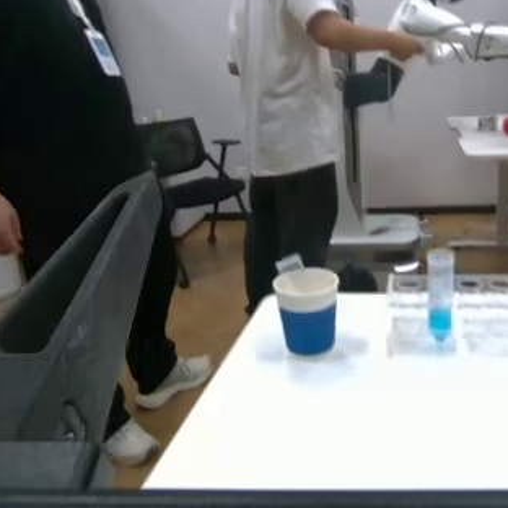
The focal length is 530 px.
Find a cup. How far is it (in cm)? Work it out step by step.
Position in the image: (306, 287)
Edges: (306, 269), (306, 354)
Size in the image = 354 - 269 = 85 px
Physical size: about 10.0 cm
Distance = focal length * physical size / size in the image = 530 * 10.0 / 85 = 62.4 cm
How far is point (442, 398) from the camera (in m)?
0.540
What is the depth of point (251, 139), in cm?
174.7
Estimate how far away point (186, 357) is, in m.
1.999
